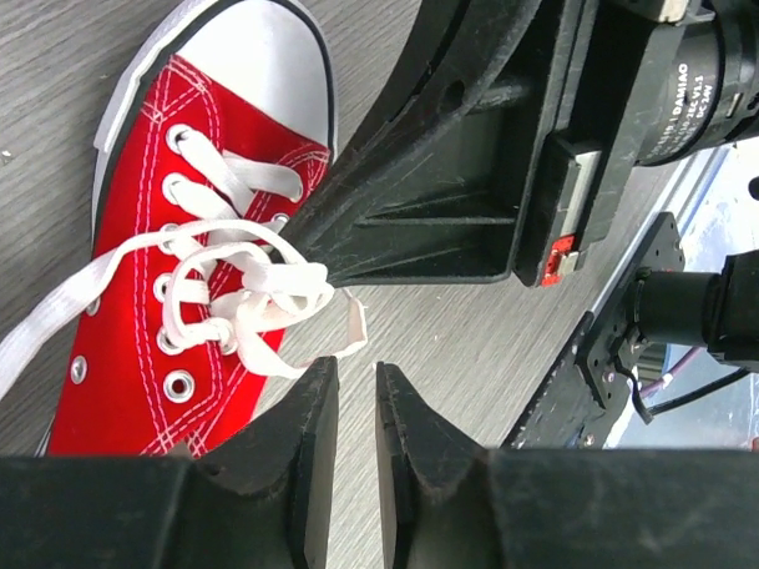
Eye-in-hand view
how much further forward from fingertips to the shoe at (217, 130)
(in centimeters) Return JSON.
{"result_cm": 7.6}
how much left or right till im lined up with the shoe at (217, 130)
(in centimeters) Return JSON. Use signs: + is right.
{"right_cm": -4.5}
